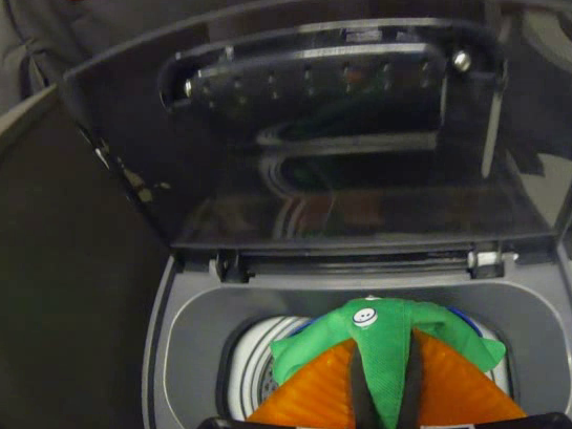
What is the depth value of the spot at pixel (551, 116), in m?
~0.17 m
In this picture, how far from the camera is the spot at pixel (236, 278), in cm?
~33 cm
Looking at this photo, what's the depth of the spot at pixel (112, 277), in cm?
~34 cm
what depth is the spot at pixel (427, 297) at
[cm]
~28 cm
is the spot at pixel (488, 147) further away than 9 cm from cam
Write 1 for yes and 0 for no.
1
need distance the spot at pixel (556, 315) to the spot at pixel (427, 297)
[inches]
~5 in
